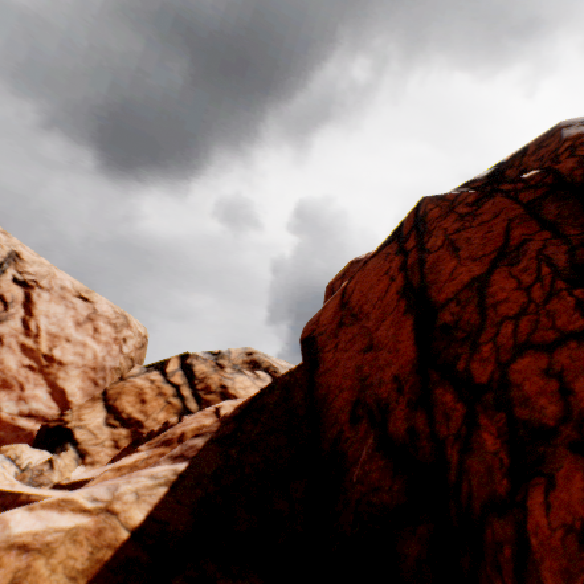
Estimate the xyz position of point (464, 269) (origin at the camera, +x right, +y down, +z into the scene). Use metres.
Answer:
(3.67, -0.54, 9.71)

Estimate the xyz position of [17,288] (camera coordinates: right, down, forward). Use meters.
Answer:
(-23.07, -0.32, 33.23)

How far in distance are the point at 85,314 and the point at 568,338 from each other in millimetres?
38237

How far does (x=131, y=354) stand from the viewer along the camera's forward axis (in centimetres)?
4032

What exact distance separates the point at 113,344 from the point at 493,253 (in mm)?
36387

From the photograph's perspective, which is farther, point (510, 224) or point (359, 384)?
point (359, 384)

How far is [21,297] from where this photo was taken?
109 feet

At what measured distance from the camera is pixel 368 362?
11339 mm

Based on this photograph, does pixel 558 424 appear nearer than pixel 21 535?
Yes

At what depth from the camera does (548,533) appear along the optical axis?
19.1 ft

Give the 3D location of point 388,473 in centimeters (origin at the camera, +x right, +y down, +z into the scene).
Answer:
(185, 357, 918)

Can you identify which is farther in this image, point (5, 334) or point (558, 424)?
point (5, 334)

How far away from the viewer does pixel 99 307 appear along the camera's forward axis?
38.9 m

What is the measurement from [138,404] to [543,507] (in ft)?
110

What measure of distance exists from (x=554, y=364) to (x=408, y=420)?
309 cm

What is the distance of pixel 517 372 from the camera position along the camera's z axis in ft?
24.4

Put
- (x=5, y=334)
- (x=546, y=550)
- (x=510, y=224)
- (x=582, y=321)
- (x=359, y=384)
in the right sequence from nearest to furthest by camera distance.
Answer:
(x=546, y=550), (x=582, y=321), (x=510, y=224), (x=359, y=384), (x=5, y=334)

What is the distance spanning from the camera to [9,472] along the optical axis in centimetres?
2417

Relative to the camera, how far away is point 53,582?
6.77 meters

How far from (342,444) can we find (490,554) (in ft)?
14.5

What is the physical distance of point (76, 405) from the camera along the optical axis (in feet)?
111

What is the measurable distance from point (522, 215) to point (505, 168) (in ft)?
15.6

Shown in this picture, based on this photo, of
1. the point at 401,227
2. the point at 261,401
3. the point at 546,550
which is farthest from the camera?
the point at 401,227
